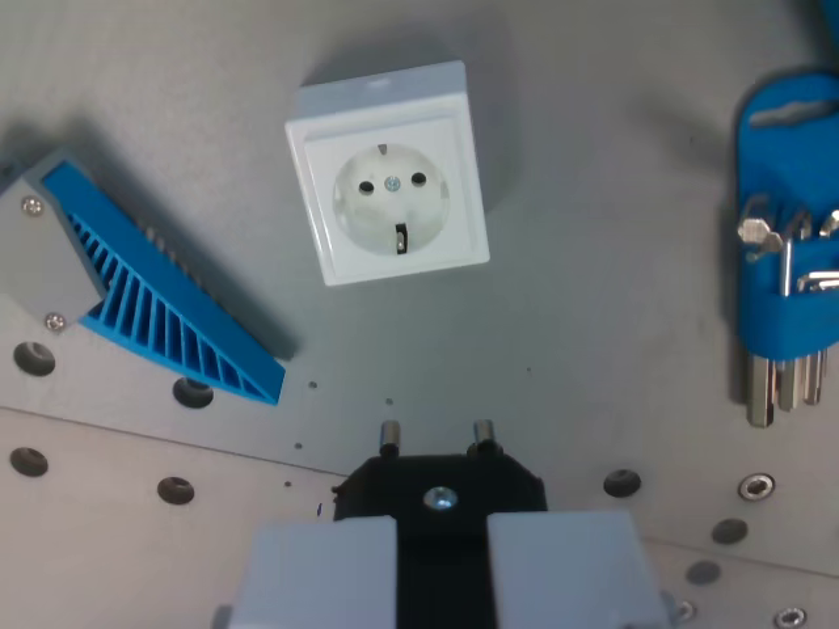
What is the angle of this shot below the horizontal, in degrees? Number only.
61

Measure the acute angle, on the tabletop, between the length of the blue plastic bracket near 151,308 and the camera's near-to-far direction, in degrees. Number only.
36

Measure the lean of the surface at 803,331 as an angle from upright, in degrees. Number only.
79

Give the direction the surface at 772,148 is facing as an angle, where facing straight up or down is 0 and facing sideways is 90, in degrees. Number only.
8

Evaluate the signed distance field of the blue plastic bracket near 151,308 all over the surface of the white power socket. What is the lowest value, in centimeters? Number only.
5.8

